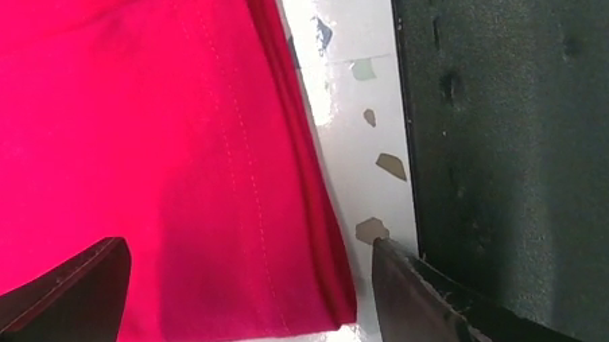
**Question:** What's the depth of the red fabric at [100, 88] in this frame? (in m) Number only.
**Answer:** 0.169

**Question:** Which side would I find the red fabric at [100, 88] on relative to my fingers, left or right?
**Answer:** left

